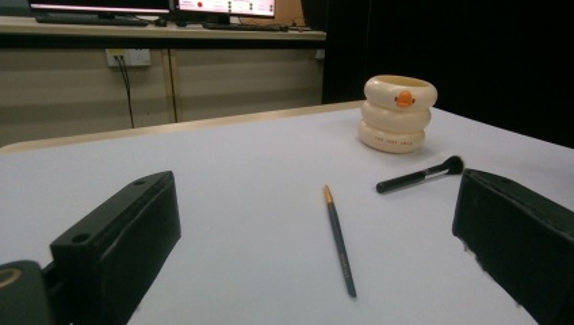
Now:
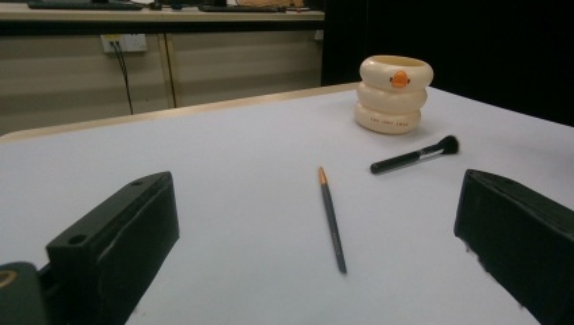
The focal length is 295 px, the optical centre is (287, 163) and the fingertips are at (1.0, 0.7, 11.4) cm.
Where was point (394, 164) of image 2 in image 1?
[400, 183]
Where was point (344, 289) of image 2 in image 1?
[354, 313]
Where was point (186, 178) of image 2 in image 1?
[188, 191]
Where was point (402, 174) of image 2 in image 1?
[408, 193]
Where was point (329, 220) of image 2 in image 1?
[336, 240]
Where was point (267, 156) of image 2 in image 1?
[271, 173]
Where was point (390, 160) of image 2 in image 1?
[396, 179]
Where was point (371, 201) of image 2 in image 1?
[378, 221]
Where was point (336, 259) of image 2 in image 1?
[345, 281]
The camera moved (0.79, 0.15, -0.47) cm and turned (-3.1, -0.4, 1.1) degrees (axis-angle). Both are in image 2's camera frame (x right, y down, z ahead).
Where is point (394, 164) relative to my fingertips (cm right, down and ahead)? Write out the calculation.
Same point in image 1: (400, 183)
Lens distortion: small
Corrected for the turn = (400, 183) rotated by (3.1, 0.4, -1.1) degrees = (402, 165)
Parallax in x = 402 - 394 = 8 px, too small to triangulate
Depth by eye ≈ 34.7 cm
Right of the camera = (x - centre x) * depth / focal length = (394 - 287) * 34.7 / 295 = 12.6 cm
Down from the camera = (y - centre y) * depth / focal length = (164 - 163) * 34.7 / 295 = 0.1 cm
Offset = (right, down, depth) - fingertips = (12.6, 0.1, 34.7) - (1.0, 0.7, 11.4) = (11.6, -0.6, 23.3) cm
Between the fingers? no
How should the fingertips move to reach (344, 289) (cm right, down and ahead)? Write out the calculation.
Same point in image 1: (354, 313)
Lens distortion: small
Corrected for the turn = (354, 313) rotated by (3.1, 0.4, -1.1) degrees = (357, 292)
Parallax in x = 357 - 344 = 13 px
Pixels from centre = 357 - 287 = 70 px
Depth = (focal length * move right - pixels from centre * move ahead) / parallax = (295 * 0.79 - 70 * (-0.47)) / 13 = (233.05 - (-32.9)) / 13 = 265.95 / 13 = 20.5 cm
Right of the camera = (x - centre x) * depth / focal length = (344 - 287) * 20.5 / 295 = 4.0 cm
Down from the camera = (y - centre y) * depth / focal length = (289 - 163) * 20.5 / 295 = 8.8 cm
Offset = (right, down, depth) - fingertips = (4.0, 8.8, 20.5) - (1.0, 0.7, 11.4) = (3.0, 8.1, 9.1) cm
Between the fingers? no
